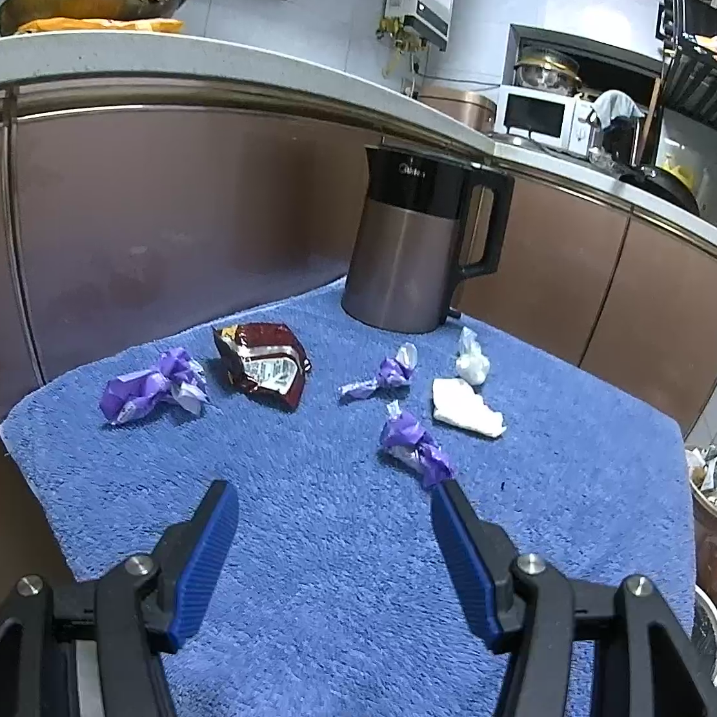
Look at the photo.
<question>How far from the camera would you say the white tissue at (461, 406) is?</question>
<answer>roughly 14.6 in</answer>
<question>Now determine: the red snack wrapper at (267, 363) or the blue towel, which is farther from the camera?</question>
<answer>the red snack wrapper</answer>
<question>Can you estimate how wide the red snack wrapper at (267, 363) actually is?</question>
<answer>roughly 3.8 in</answer>
